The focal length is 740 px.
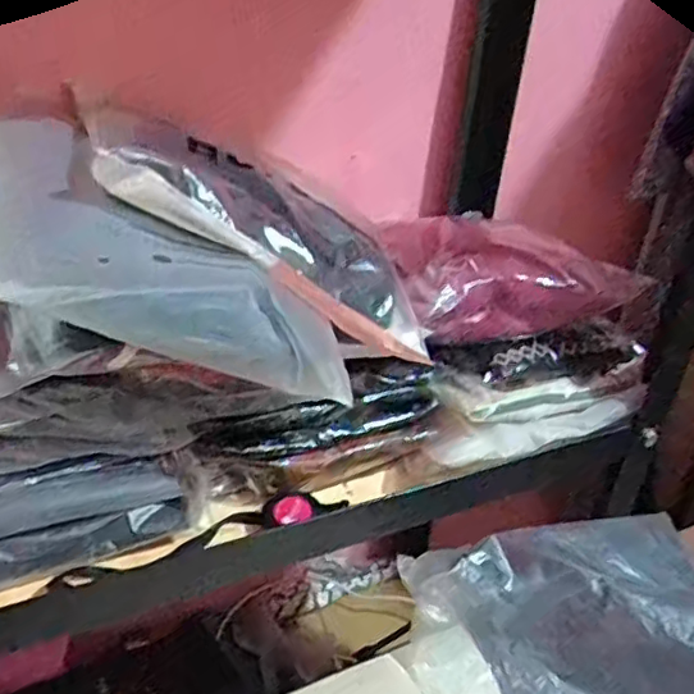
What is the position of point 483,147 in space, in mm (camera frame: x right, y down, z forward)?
(172, -251, 930)

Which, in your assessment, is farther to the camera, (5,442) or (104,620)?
(104,620)

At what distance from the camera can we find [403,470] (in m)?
0.724

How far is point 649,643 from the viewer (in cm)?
71.1

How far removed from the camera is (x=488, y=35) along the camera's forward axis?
0.854m

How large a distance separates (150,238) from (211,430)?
7.39 inches

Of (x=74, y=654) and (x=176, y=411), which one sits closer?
(x=176, y=411)

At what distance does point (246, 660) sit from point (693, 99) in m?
1.038

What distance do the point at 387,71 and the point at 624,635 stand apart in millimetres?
687

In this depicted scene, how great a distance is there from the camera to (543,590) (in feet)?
2.506

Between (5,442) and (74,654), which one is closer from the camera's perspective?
(5,442)

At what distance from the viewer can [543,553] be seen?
78.3 centimetres

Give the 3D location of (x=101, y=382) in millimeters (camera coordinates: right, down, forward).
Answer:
(-177, 25, 534)

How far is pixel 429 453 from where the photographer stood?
0.731 m

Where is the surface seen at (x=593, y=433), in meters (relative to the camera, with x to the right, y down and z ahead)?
(0.248, 0.087, 0.742)

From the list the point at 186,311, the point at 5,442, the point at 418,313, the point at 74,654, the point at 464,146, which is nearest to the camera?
the point at 186,311

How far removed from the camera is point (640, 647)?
71.6cm

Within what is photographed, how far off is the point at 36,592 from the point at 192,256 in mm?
296

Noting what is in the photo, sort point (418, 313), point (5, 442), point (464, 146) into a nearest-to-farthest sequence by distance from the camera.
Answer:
1. point (5, 442)
2. point (418, 313)
3. point (464, 146)

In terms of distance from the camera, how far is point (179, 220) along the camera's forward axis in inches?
21.17

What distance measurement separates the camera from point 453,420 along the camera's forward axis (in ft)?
2.394

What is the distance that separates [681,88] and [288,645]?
1.009 metres

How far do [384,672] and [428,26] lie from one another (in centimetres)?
71.8
